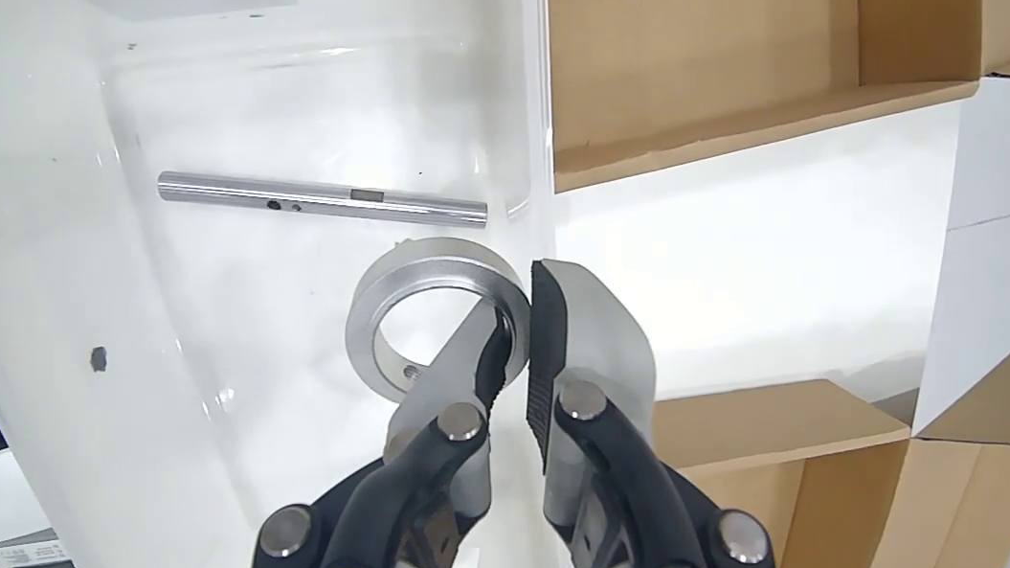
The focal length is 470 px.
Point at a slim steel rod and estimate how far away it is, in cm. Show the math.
Pixel: (314, 203)
Edge pixels: (157, 184), (487, 213)
Size in the image = sqrt((487 - 157)^2 + (213 - 184)^2) = 331 px
True size: about 16.1 cm
Distance = focal length * true size / size in the image = 470 * 16.1 / 331 = 22.9 cm
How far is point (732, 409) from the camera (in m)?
0.290
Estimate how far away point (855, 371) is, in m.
0.342
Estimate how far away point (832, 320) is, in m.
0.324
